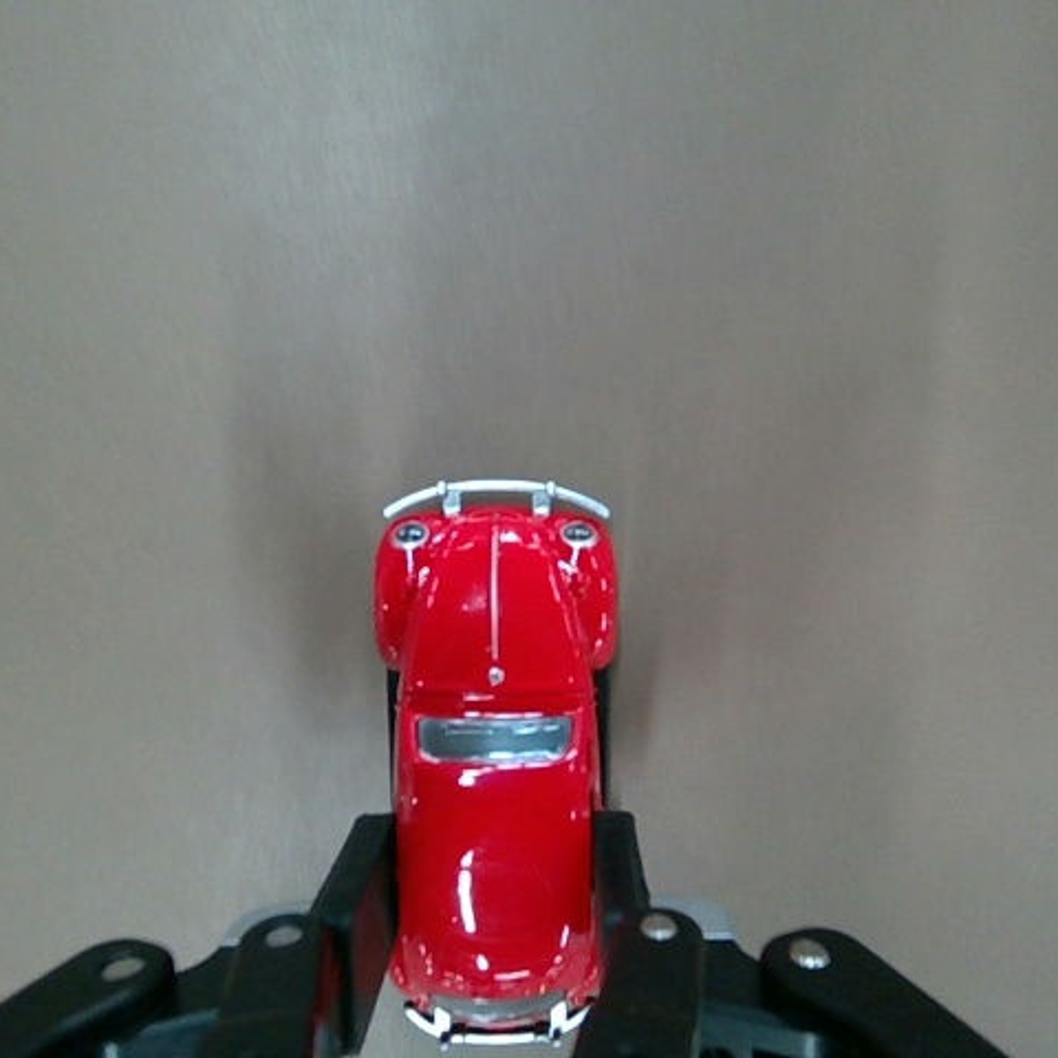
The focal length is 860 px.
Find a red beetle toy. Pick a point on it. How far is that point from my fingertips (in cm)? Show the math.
Where the fingertips would meet: at (495, 861), depth ≈ 16.4 cm
Red beetle toy: at (494, 594), depth ≈ 14.9 cm
Ahead = object depth − fingertip depth = 14.9 − 16.4 = -1.5 cm
Right of the fingertips ≈ 0.1 cm
Down from the fingertips ≈ -5.3 cm
Straight-line distance = √(ahead² + right² + down²) = √((-1.5)² + 0.1² + (-5.3)²) = 5.5 cm
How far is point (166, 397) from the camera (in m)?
0.164
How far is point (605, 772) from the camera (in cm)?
17.9
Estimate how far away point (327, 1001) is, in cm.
11.0
